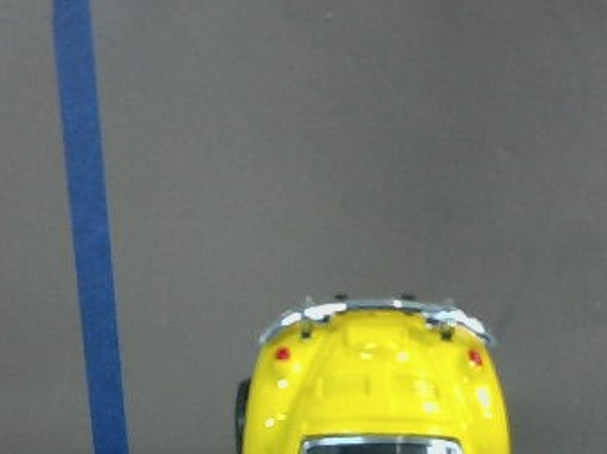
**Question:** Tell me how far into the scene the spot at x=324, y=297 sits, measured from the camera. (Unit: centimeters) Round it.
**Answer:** 23 centimeters

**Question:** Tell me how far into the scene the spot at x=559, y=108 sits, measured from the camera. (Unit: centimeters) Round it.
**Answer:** 23 centimeters

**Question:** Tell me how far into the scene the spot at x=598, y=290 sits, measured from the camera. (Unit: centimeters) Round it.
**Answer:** 24 centimeters

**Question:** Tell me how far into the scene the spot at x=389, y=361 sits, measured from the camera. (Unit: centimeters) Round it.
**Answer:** 14 centimeters

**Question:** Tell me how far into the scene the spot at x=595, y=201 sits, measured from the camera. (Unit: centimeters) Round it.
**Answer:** 23 centimeters

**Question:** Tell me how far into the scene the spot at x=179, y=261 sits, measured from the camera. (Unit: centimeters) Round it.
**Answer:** 23 centimeters

